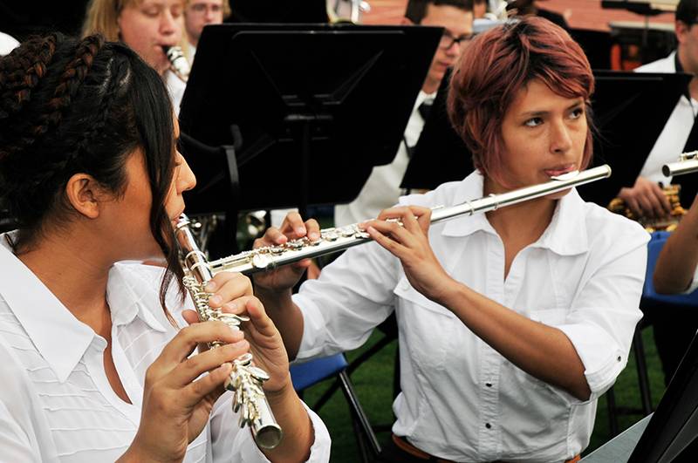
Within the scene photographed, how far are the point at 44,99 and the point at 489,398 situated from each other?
1551mm

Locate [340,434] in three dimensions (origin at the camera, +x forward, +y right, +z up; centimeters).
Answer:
(711, -3, -77)

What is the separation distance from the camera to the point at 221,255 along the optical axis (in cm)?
707

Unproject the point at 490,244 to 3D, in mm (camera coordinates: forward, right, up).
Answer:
(4109, 308, -28)

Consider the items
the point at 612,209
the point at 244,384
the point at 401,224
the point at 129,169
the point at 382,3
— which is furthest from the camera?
the point at 382,3

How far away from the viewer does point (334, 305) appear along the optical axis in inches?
165

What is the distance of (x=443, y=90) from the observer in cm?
549

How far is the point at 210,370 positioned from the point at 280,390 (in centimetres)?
50

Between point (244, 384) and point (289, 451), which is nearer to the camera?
point (244, 384)

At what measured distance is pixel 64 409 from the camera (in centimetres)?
263

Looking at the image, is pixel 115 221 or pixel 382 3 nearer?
pixel 115 221

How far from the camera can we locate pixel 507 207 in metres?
4.21

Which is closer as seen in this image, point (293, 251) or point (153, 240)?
point (153, 240)

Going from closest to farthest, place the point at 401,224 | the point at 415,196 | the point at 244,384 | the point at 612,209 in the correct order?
1. the point at 244,384
2. the point at 401,224
3. the point at 415,196
4. the point at 612,209

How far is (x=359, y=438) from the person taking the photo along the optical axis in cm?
585

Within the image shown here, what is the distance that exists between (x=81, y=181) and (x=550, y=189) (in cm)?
146

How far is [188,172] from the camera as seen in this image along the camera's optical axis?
2.98m

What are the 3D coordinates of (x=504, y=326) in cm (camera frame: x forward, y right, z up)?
(361, 30, -18)

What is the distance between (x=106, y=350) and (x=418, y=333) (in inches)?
48.6

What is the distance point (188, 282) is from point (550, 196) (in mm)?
1314

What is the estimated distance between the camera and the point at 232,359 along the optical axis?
2316 mm

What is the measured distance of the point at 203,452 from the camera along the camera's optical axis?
295 cm

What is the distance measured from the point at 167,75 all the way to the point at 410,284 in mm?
3507
